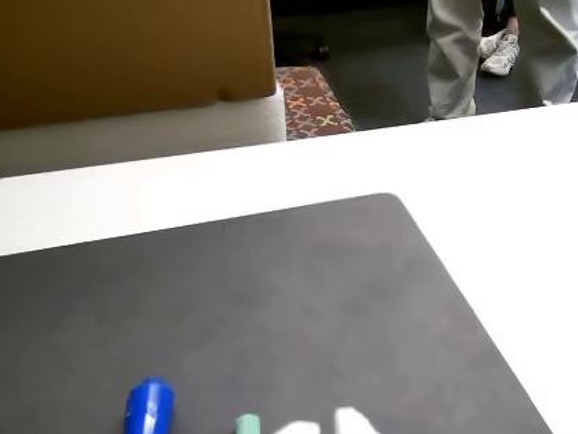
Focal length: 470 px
- How far does the surface at <85, 354> lie from the point of view of this shot? Give it in centimeters.
- 22.2 cm
- Need to know the nearer one: the surface at <371, 287> or the surface at <491, 83>.
- The surface at <371, 287>
- When you look at this picture and think about how far things are from the camera, which would you say is nearer, the surface at <404, 193> or the surface at <498, 385>?
- The surface at <498, 385>
- What distance is the surface at <550, 202> from the camera at? Give it in centimeters.
- 28.9 cm
- Please verify whether the lens is less than 70 cm from the surface at <288, 240>. Reply YES or NO.
- YES
- I need the actual distance from the surface at <85, 354> to the surface at <498, 385>, not the on-screen one. Give it in centimeters.
- 18.4 cm
